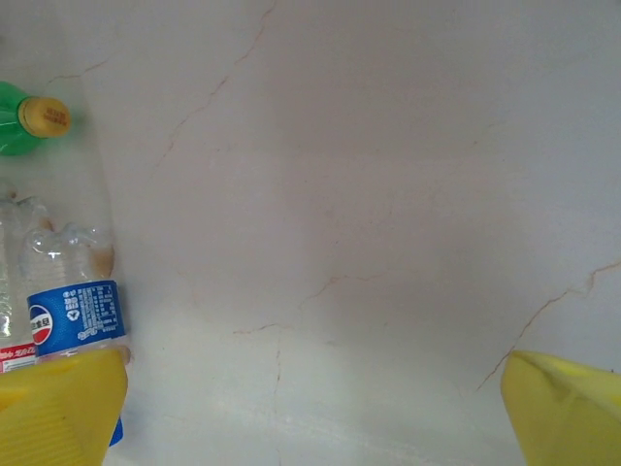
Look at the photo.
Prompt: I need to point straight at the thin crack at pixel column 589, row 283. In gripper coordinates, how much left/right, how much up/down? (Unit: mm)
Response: It's 141 millimetres right and 38 millimetres down.

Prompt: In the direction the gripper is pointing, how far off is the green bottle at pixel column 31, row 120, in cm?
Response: Roughly 22.5 centimetres.

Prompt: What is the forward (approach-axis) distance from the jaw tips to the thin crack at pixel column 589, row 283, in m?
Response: 0.093 metres ahead.

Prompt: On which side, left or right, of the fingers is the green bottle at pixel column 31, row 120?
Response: My answer: left.

